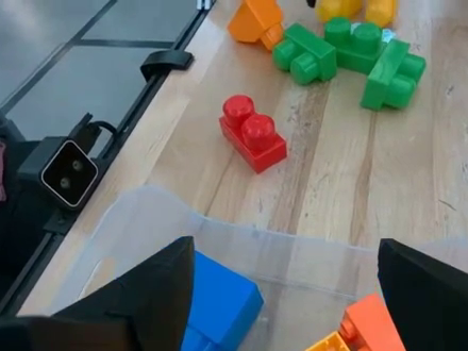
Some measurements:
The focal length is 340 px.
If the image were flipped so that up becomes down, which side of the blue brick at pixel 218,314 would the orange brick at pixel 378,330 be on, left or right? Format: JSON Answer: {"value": "right"}
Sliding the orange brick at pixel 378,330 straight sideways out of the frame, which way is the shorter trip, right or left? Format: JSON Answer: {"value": "right"}
